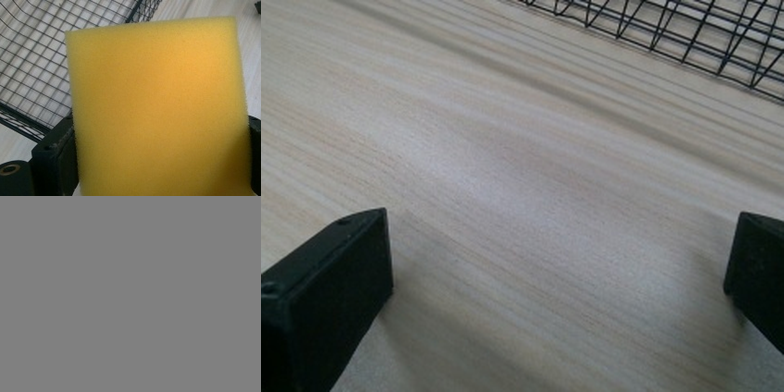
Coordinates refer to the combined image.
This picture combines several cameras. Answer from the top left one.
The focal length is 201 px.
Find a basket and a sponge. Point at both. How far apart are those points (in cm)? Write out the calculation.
Basket: pixel (14, 55), depth ≈ 23.3 cm
Sponge: pixel (159, 121), depth ≈ 7.2 cm
Difference across the image ≈ 16.8 cm
Depth difference = 23.3 − 7.2 = 16.1 cm
Straight-line distance = √(difference across the image² + depth difference²) = √(16.8² + 16.1²) = 23.3 cm
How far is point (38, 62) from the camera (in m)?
0.233
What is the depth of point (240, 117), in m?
0.076
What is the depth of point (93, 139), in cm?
7.4
